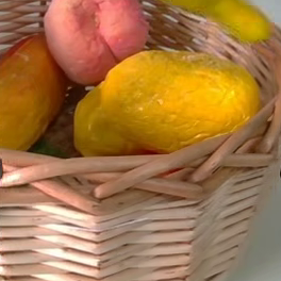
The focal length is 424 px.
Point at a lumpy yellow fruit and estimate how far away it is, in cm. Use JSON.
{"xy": [175, 99], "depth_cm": 18.7}
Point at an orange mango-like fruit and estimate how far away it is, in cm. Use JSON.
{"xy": [15, 95], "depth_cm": 24.9}
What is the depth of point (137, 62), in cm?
20.2
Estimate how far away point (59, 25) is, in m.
0.242
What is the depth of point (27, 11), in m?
0.282
